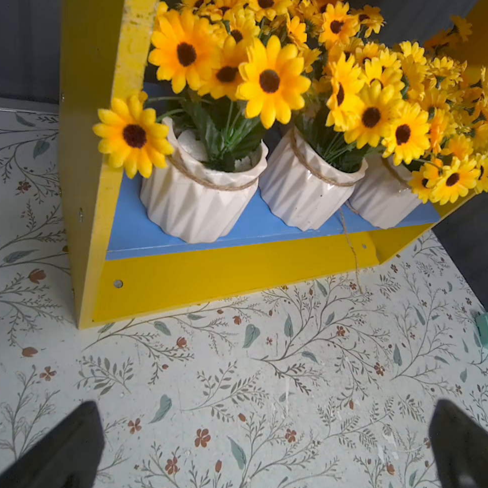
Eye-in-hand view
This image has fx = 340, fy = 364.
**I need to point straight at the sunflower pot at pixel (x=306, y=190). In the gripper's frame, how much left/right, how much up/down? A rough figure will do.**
right: 4 cm, then down: 3 cm

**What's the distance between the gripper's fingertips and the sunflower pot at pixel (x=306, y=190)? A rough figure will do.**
approx. 25 cm

